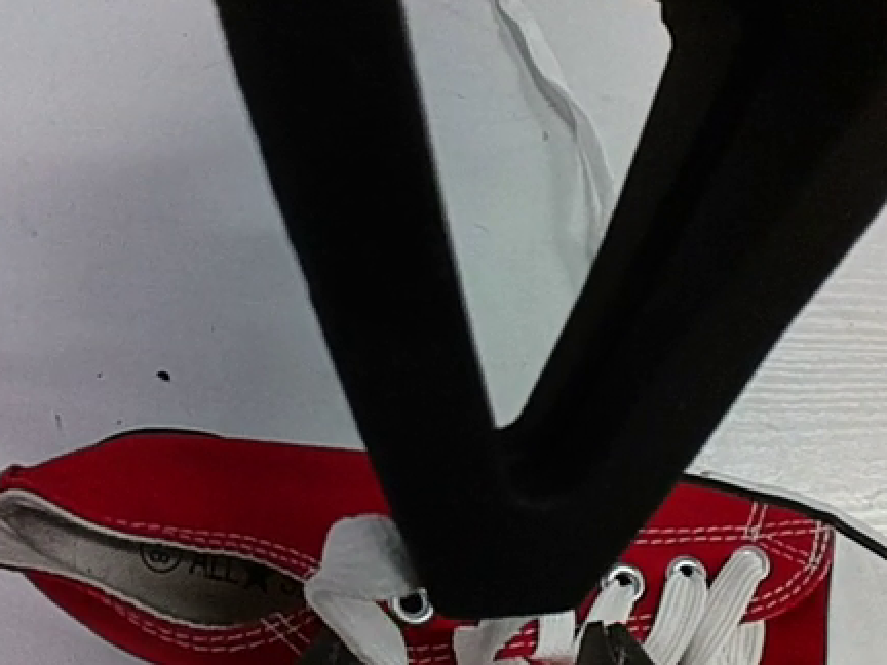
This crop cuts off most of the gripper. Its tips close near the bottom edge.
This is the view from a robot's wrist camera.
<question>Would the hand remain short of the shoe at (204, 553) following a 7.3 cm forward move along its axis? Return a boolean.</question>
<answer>false</answer>
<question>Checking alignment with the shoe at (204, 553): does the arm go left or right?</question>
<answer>left</answer>
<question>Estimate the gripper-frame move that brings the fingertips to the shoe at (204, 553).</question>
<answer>left 6.1 cm, down 2.3 cm, forward 3.8 cm</answer>
